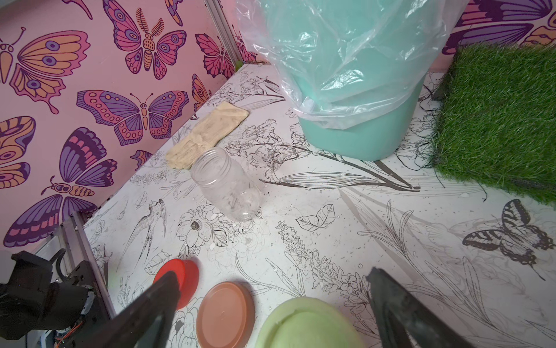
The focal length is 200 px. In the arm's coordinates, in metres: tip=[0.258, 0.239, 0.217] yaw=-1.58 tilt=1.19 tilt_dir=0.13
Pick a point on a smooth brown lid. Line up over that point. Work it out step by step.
Smooth brown lid: pixel (226, 309)
Where the gripper would land: (306, 306)
Offset right in the picture ≈ -0.136 m
Offset up in the picture ≈ 0.016 m
Picture right, in the arm's axes = (cos(yaw), sin(yaw)) = (cos(-1.58), sin(-1.58)) = (-0.009, -1.000)
Picture up, in the arm's axes = (-sin(yaw), cos(yaw)) = (1.000, -0.009)
Move = offset right * picture right + offset up * picture up = -0.136 * (-0.009, -1.000) + 0.016 * (1.000, -0.009) = (0.017, 0.136) m
Target = tip + move = (0.258, 0.239) + (0.017, 0.136) = (0.275, 0.375) m
Length of the move = sqrt(0.017^2 + 0.136^2) = 0.137 m
Lined up before moving (within 0.02 m)? 0.137 >= 0.02, so no
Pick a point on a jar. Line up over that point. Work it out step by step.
Jar: pixel (230, 190)
Where the gripper would land: (306, 306)
Offset right in the picture ≈ -0.109 m
Offset up in the picture ≈ 0.149 m
Picture right, in the arm's axes = (cos(yaw), sin(yaw)) = (cos(-1.58), sin(-1.58)) = (-0.009, -1.000)
Picture up, in the arm's axes = (-sin(yaw), cos(yaw)) = (1.000, -0.009)
Move = offset right * picture right + offset up * picture up = -0.109 * (-0.009, -1.000) + 0.149 * (1.000, -0.009) = (0.150, 0.108) m
Target = tip + move = (0.258, 0.239) + (0.150, 0.108) = (0.408, 0.347) m
Length of the move = sqrt(0.150^2 + 0.108^2) = 0.185 m
Lined up before moving (within 0.02 m)? 0.185 >= 0.02, so no
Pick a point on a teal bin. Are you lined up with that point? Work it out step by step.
Teal bin: pixel (371, 140)
Where the gripper would land: (306, 306)
Offset right in the picture ≈ 0.110 m
Offset up in the picture ≈ 0.208 m
Picture right, in the arm's axes = (cos(yaw), sin(yaw)) = (cos(-1.58), sin(-1.58)) = (-0.009, -1.000)
Picture up, in the arm's axes = (-sin(yaw), cos(yaw)) = (1.000, -0.009)
Move = offset right * picture right + offset up * picture up = 0.110 * (-0.009, -1.000) + 0.208 * (1.000, -0.009) = (0.207, -0.112) m
Target = tip + move = (0.258, 0.239) + (0.207, -0.112) = (0.465, 0.127) m
Length of the move = sqrt(0.207^2 + (-0.112)^2) = 0.235 m
Lined up (within 0.02 m)? 0.235 >= 0.02, so no
